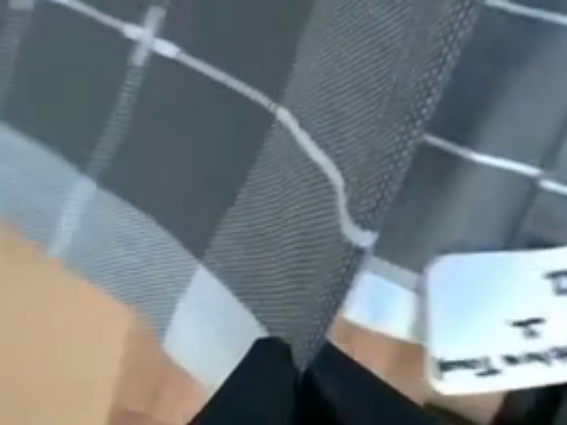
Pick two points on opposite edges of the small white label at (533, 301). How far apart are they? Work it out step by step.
Physical span ≈ 3.2 cm
Opposite edges: (529, 251), (542, 386)
Apparent span = √((542 − 529)² + (386 − 251)²) = 136 px
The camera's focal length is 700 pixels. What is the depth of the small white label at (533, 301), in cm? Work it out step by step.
Distance from the camera = focal length × physical span / apparent span = 700 × 3.2 / 136 = 16.5 cm
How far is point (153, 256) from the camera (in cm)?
18.0
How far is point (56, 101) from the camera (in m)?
0.176
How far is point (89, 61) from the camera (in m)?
0.171
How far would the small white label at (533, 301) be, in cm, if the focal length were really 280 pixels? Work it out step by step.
Distance from the camera = focal length × physical span / apparent span = 280 × 3.2 / 136 = 6.6 cm
